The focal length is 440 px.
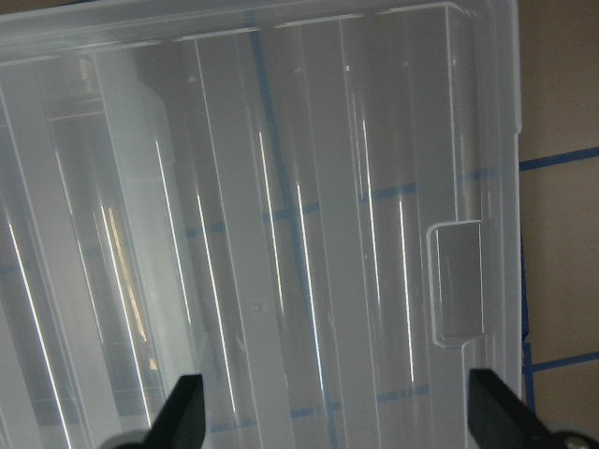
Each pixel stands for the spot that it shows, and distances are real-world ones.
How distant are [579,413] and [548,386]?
0.058 metres

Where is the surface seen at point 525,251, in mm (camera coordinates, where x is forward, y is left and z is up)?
(480, -247, -29)

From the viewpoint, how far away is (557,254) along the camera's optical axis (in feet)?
1.580

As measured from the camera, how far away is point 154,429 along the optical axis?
0.112 metres

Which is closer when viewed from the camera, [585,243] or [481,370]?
[481,370]

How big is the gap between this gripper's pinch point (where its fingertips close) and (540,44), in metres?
0.428

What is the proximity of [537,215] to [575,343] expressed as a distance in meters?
0.165

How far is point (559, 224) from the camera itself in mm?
474

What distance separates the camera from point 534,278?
48.7 cm

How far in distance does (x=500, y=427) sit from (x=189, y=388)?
9.1cm

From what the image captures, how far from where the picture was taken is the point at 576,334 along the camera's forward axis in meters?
0.503

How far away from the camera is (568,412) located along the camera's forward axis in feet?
1.722

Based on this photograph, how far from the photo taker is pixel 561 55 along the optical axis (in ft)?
1.432

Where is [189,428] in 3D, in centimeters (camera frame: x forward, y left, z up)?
(12.7, 3.3, -6.0)

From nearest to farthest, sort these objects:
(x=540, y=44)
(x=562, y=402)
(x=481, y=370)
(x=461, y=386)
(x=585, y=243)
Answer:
(x=481, y=370) < (x=461, y=386) < (x=540, y=44) < (x=585, y=243) < (x=562, y=402)

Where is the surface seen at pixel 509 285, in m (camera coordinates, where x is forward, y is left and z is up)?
(0.307, -0.147, -0.043)

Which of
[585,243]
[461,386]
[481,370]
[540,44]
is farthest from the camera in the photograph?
[585,243]

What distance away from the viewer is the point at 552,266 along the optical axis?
48.4 centimetres

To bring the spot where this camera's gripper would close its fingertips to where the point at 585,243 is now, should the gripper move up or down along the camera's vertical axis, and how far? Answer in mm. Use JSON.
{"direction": "up", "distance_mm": 36}

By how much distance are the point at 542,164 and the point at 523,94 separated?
0.076 metres

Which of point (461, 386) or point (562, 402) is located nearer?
point (461, 386)

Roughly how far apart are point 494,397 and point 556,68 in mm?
427

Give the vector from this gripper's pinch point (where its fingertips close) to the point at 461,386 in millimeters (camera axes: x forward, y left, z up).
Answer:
(199, -121, -77)

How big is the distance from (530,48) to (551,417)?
0.429 metres

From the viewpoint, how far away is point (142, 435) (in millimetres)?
359
